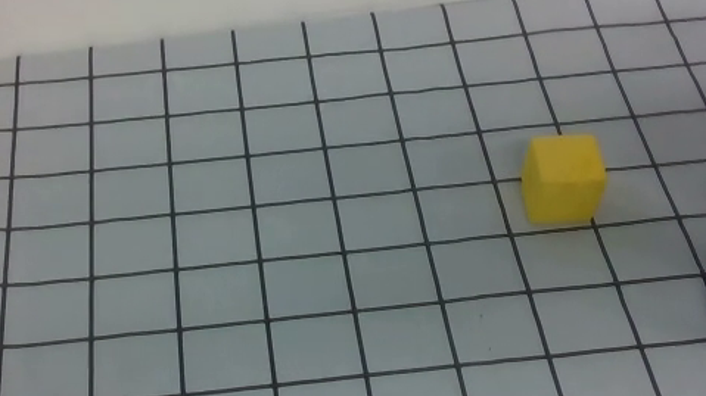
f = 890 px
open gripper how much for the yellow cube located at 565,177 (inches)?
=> 2 in or so.
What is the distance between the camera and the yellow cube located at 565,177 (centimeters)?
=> About 54 cm from the camera.
